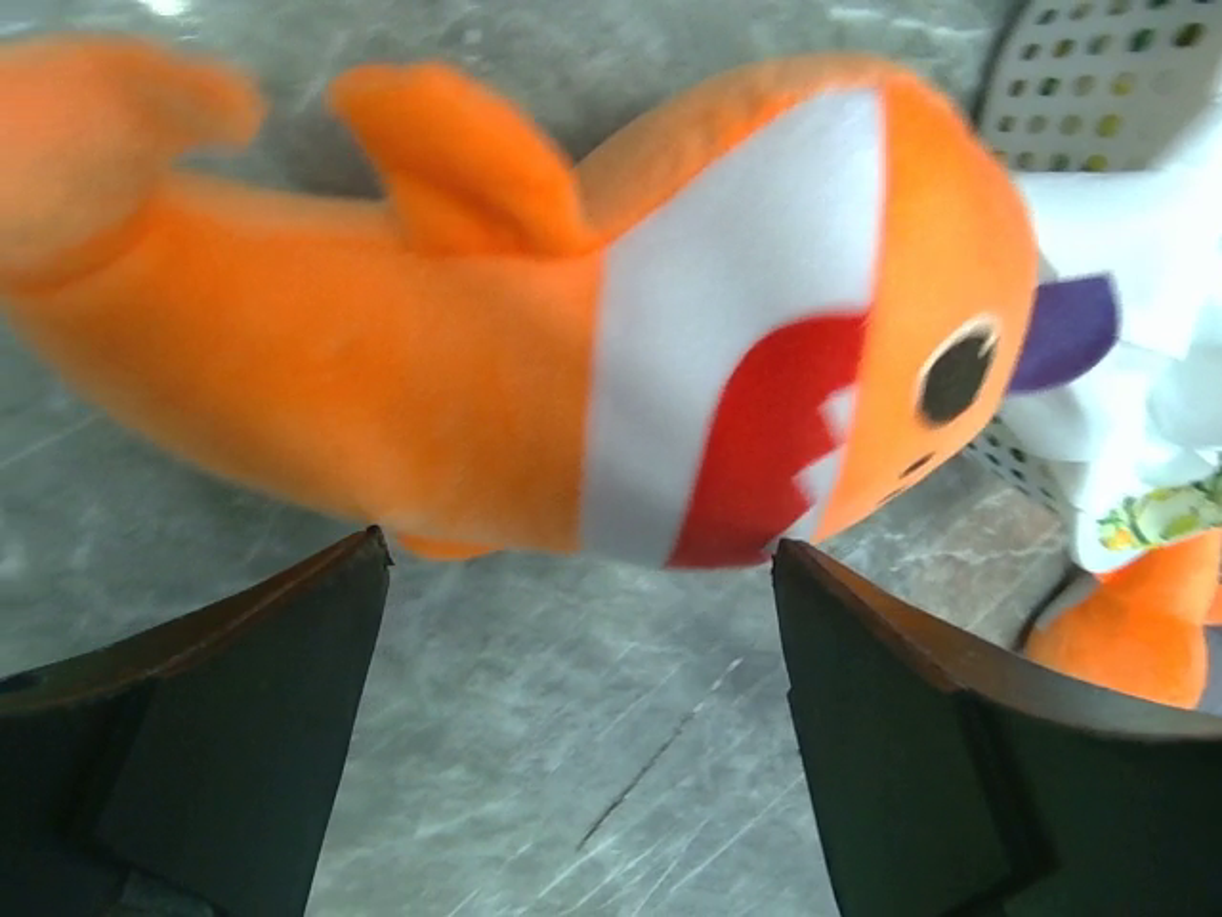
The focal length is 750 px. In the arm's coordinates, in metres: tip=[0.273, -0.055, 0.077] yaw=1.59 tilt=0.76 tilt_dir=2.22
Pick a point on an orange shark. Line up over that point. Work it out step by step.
Orange shark: pixel (680, 348)
Where the gripper would land: (578, 552)
Offset right in the picture ≈ 0.011 m
Offset up in the picture ≈ 0.044 m
Picture right, in the arm's axes = (cos(yaw), sin(yaw)) = (cos(1.59), sin(1.59)) = (-0.019, 1.000)
Picture up, in the arm's axes = (-sin(yaw), cos(yaw)) = (-1.000, -0.019)
Move = offset right · picture right + offset up · picture up = 0.011 · (-0.019, 1.000) + 0.044 · (-1.000, -0.019) = (-0.044, 0.010) m
New position = tip + move = (0.273, -0.055) + (-0.044, 0.010) = (0.229, -0.045) m
Length of the move = √((-0.044)² + 0.010²) = 0.045 m
Already lined up (within 0.02 m)? 0.045 ≥ 0.02, so no
